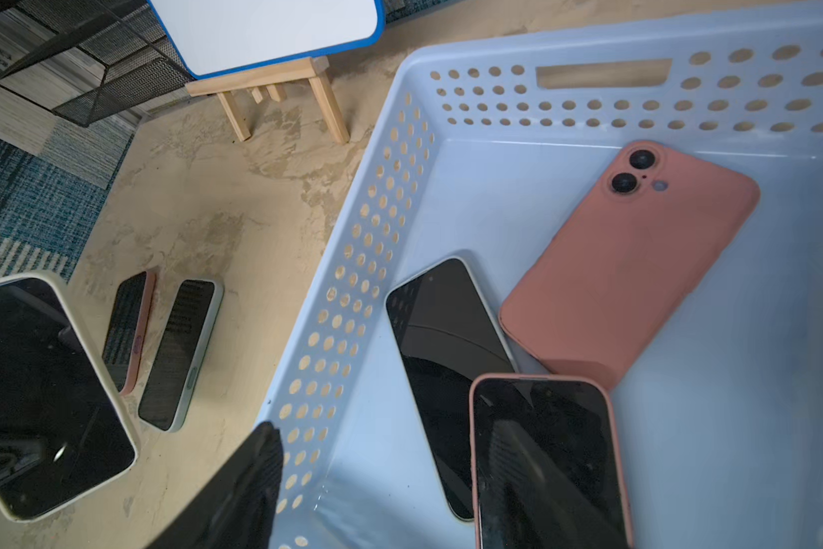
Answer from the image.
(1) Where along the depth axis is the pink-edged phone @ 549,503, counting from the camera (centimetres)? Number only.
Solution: 6.6
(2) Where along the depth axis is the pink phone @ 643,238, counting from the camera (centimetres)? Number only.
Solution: 20.6
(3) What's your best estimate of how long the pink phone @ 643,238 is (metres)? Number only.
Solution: 0.150
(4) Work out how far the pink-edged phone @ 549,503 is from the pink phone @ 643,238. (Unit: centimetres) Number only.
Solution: 19.5
